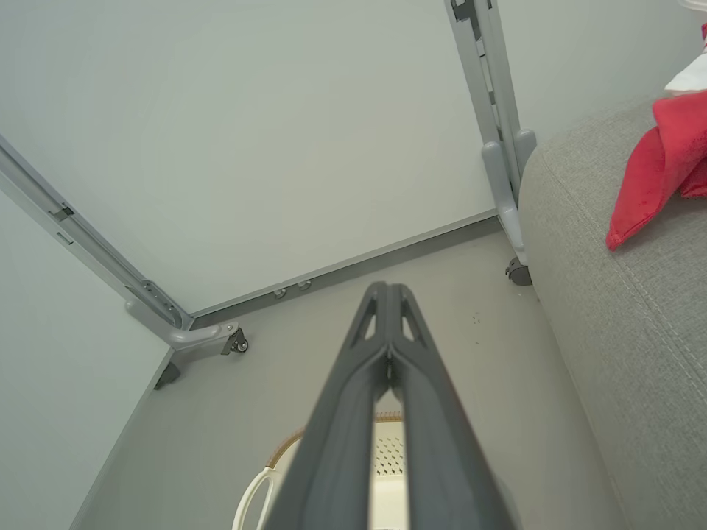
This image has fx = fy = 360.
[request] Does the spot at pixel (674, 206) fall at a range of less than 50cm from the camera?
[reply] yes
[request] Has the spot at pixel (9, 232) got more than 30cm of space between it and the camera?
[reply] yes
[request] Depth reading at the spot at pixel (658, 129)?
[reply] 25.6cm
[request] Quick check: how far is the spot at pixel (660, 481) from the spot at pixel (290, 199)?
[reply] 83.0cm
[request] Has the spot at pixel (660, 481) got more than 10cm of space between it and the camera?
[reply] yes
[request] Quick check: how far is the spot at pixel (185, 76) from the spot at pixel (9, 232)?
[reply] 49.9cm
